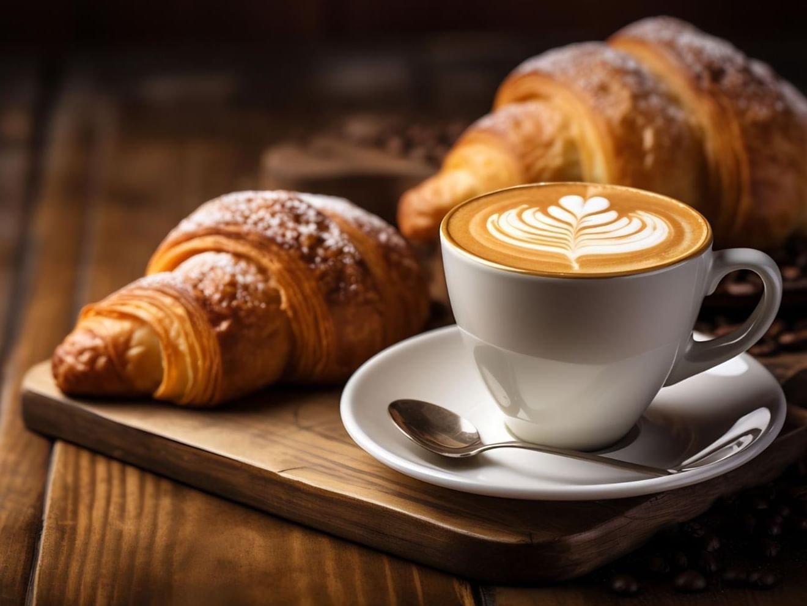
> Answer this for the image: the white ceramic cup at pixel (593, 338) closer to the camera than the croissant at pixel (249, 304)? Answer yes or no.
Yes.
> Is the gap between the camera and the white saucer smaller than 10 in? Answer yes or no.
No.
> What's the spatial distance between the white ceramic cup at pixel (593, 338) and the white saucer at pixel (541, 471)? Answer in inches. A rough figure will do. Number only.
2
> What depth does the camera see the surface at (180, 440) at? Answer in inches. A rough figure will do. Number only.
22
